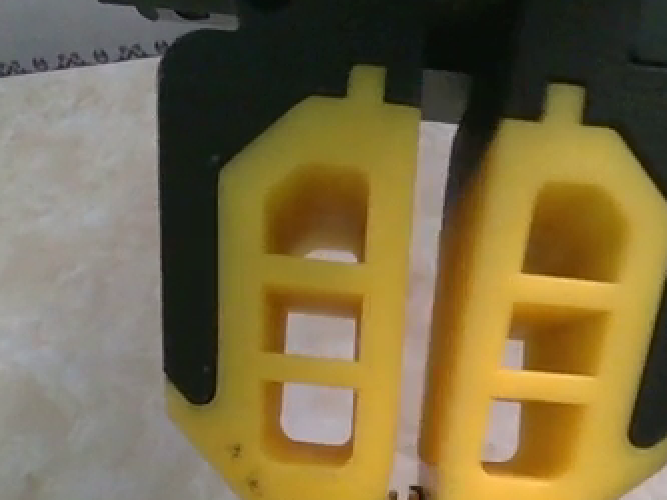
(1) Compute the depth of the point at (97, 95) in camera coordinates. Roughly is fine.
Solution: 63 cm.
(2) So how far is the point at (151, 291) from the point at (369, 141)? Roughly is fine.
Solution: 40 cm.
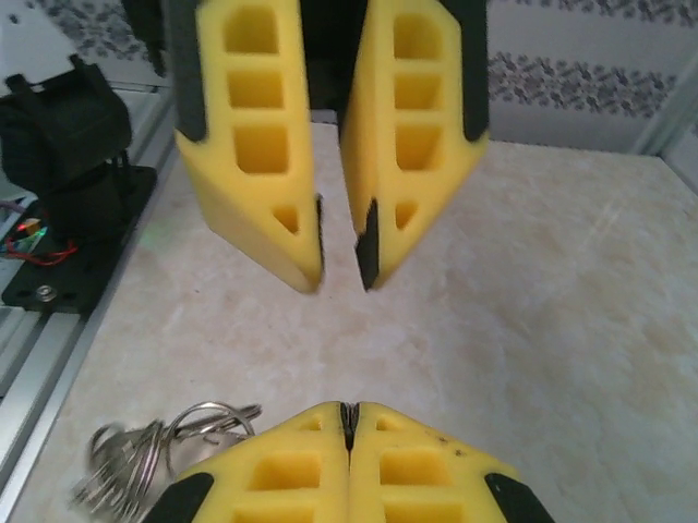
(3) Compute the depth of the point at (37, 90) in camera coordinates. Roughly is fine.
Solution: 30 cm.
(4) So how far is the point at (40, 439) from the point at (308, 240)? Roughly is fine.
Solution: 30 cm.
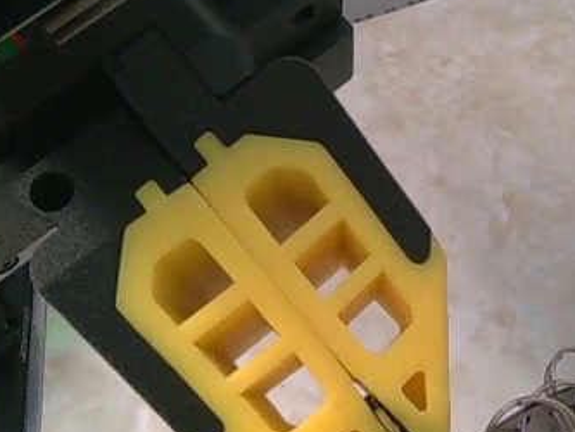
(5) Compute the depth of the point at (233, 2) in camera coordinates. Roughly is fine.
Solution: 13 cm.
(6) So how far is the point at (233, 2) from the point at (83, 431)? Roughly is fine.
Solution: 32 cm.
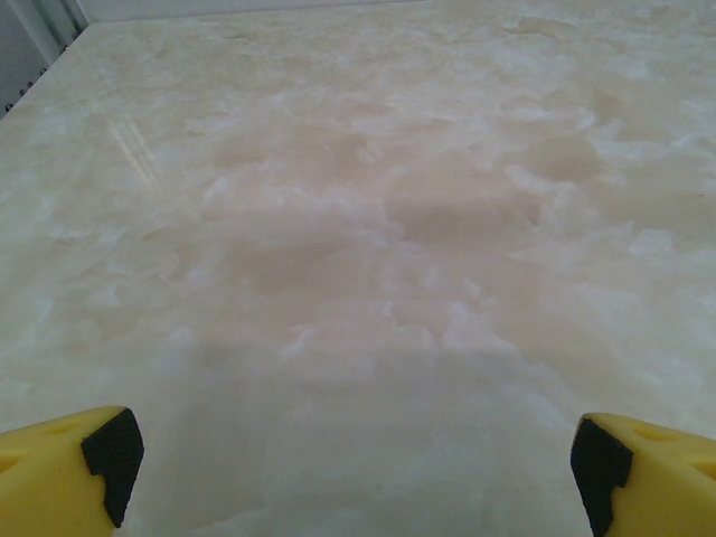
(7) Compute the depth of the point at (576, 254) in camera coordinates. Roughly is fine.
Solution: 18 cm.
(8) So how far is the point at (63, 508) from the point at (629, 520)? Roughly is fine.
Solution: 10 cm.
